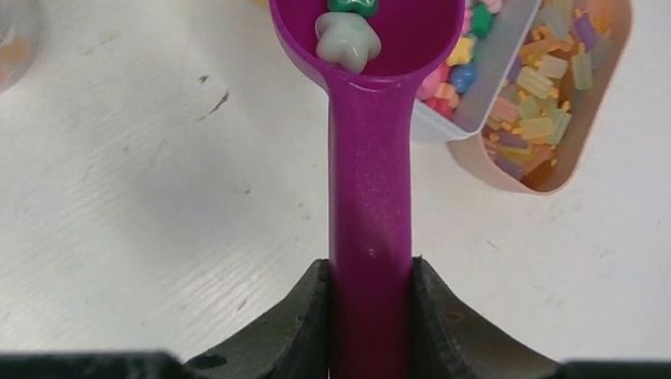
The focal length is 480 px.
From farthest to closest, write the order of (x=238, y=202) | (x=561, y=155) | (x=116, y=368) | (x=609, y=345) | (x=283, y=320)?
(x=609, y=345), (x=561, y=155), (x=238, y=202), (x=283, y=320), (x=116, y=368)

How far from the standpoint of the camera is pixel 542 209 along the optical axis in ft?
1.287

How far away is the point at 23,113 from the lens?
0.267 meters

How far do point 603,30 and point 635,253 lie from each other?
21.5 cm

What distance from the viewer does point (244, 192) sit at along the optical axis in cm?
30.7

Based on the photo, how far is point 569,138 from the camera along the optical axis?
14.18 inches

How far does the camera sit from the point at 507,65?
299 millimetres

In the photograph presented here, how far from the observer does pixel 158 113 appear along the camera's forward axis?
0.949 feet

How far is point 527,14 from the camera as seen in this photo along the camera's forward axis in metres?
0.310

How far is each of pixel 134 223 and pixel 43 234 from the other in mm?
45

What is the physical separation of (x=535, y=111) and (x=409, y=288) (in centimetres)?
27.5

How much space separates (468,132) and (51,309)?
10.40 inches

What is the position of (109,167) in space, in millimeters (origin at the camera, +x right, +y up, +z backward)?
(-126, 12, -281)

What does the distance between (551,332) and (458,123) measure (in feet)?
0.713

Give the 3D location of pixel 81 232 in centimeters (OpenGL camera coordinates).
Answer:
(-14.1, -2.4, -27.7)

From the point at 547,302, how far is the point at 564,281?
26 mm

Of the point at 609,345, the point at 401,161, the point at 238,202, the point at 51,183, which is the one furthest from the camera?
the point at 609,345

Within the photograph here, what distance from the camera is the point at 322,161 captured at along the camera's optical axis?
0.324 m

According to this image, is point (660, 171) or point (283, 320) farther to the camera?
point (660, 171)

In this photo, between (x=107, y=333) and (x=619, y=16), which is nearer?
(x=107, y=333)

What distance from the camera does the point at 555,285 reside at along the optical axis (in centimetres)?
40.1

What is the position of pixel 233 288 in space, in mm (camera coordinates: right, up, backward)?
(-64, -63, -306)
